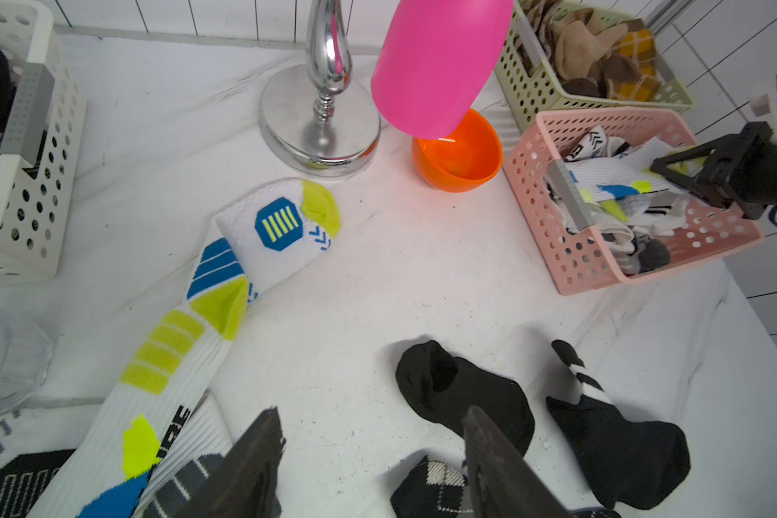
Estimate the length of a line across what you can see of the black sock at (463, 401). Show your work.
Actual size ≈ 6.2 cm
Opposite edges: (450, 429), (481, 369)
Size in the image = √((481 − 450)² + (429 − 369)²) = 68 px
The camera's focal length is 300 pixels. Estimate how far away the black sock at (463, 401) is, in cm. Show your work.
Depth = focal length × actual size ÷ size in the image = 300 × 6.2 ÷ 68 = 27.4 cm
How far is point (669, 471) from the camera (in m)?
0.316
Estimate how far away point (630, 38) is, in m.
0.514
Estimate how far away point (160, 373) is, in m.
0.222
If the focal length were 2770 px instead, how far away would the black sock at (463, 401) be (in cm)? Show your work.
Depth = focal length × actual size ÷ size in the image = 2770 × 6.2 ÷ 68 = 252.6 cm
